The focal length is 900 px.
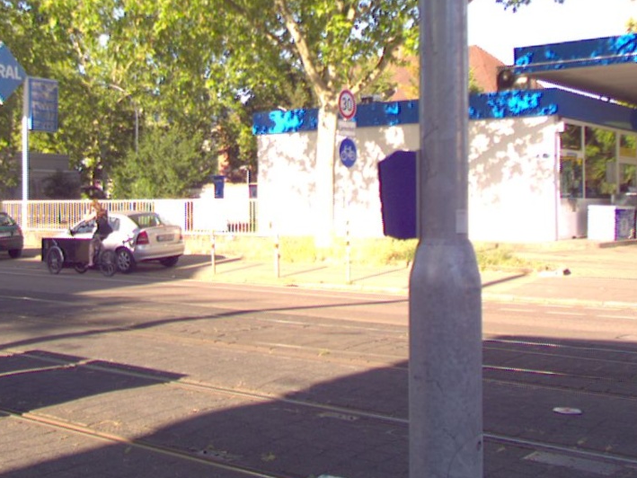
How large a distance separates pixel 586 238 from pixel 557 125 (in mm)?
3447

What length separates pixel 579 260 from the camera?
20642 mm

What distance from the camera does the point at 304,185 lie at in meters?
27.9

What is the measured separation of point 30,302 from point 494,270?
9.92 m

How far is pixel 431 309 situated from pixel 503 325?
2.38 metres

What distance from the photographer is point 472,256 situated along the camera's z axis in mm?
19781

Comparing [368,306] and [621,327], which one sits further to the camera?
[368,306]

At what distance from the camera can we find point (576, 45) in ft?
75.3

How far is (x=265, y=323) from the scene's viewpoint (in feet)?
33.9

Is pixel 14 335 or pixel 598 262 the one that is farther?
pixel 598 262

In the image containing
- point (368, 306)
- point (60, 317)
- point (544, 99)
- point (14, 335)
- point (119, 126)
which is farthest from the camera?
point (119, 126)

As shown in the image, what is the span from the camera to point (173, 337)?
920 cm

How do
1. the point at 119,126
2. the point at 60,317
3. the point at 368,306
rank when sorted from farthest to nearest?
the point at 119,126, the point at 368,306, the point at 60,317

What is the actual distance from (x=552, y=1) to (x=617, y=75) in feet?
14.3

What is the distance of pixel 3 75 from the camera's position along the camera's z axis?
29.4m

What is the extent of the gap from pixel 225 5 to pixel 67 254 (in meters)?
7.38

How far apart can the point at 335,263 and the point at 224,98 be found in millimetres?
46280

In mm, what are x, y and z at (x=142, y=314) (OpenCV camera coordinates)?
(-2261, 939, 11347)

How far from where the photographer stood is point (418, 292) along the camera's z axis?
16752mm

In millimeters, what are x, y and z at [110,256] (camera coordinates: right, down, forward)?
(-4550, 383, 19238)

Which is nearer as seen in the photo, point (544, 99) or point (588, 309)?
point (588, 309)

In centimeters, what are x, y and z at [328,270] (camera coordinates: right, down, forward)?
(17, 68, 2009)

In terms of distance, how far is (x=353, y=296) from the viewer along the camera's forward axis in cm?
1595
